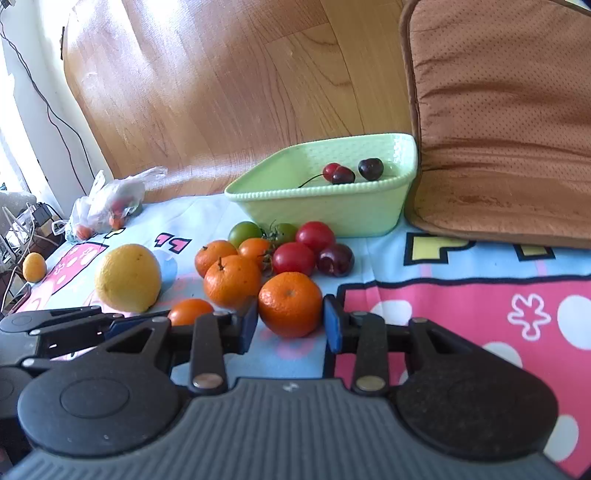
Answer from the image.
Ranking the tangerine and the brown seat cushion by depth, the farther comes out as the brown seat cushion.
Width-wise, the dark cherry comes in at 2.5 centimeters.
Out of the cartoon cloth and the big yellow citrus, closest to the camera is the cartoon cloth.
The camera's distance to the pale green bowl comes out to 20.3 centimeters.
